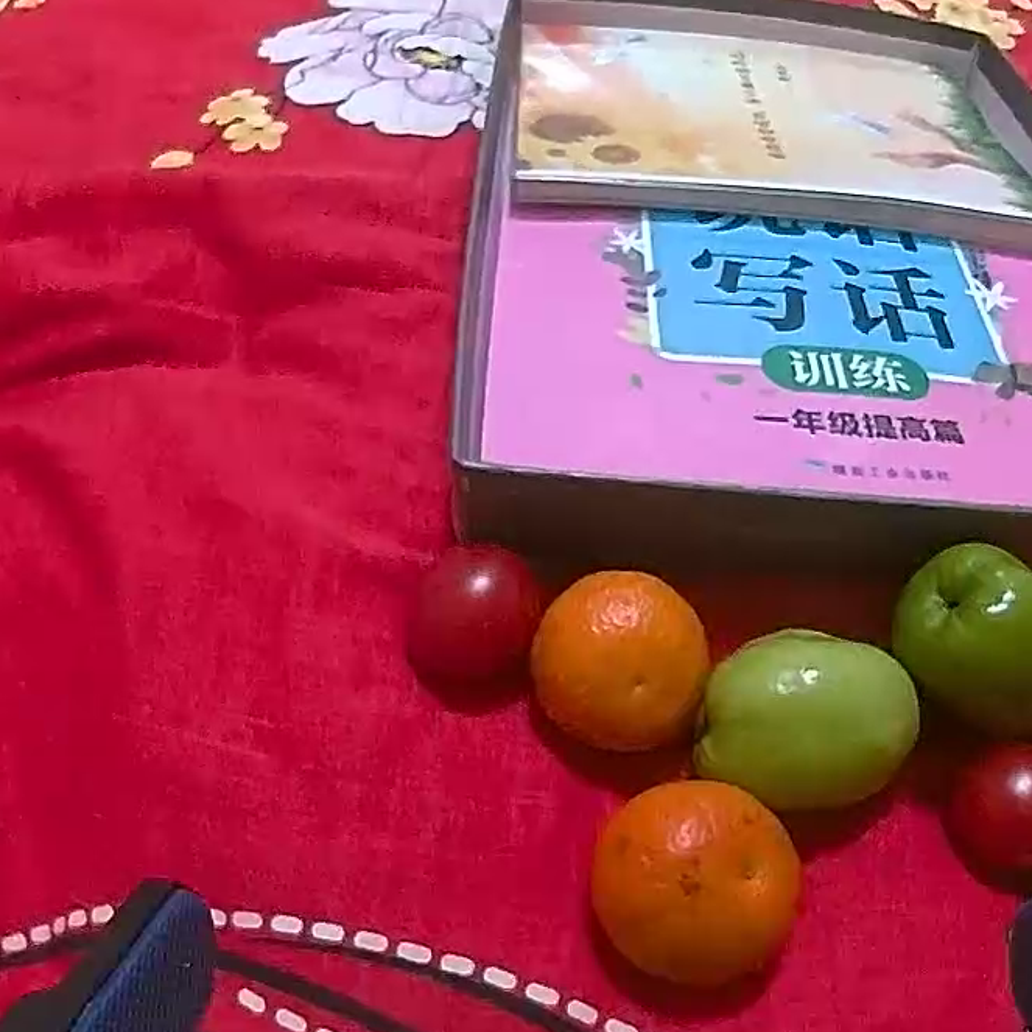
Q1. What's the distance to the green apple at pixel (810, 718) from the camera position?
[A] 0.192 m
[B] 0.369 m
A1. A

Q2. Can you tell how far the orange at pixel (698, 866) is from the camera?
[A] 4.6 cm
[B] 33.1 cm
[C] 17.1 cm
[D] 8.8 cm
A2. C

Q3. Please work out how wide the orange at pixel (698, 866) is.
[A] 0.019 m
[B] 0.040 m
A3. B

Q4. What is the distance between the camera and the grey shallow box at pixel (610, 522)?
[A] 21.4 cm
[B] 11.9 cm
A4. A

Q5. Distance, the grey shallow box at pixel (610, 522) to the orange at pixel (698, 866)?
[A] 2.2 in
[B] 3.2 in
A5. B

